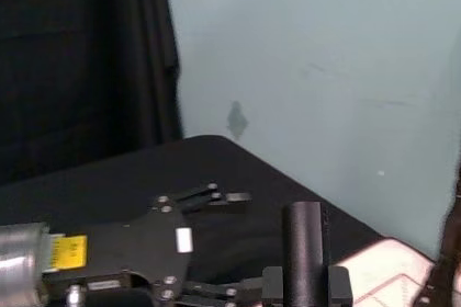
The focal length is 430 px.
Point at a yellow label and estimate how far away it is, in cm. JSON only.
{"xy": [67, 252], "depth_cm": 28.2}
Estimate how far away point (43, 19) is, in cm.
76.0
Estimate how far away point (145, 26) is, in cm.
82.4
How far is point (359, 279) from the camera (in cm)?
44.5
